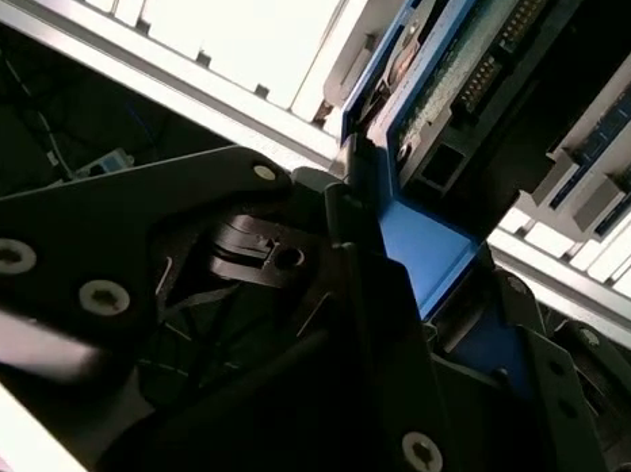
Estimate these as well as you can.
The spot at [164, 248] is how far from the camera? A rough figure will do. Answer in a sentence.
From the lens, the spot at [164, 248] is about 9 centimeters away.
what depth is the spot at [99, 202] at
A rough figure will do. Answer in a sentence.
The distance between the lens and the spot at [99, 202] is 9 centimeters.
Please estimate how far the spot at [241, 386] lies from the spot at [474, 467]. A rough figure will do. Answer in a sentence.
The actual distance between the spot at [241, 386] and the spot at [474, 467] is close to 3 centimeters.
